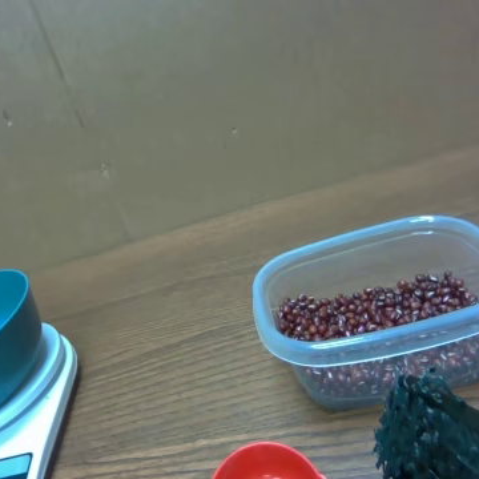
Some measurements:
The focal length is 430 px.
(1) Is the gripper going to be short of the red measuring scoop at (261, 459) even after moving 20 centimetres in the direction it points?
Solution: No
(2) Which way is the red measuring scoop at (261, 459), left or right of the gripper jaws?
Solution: Right
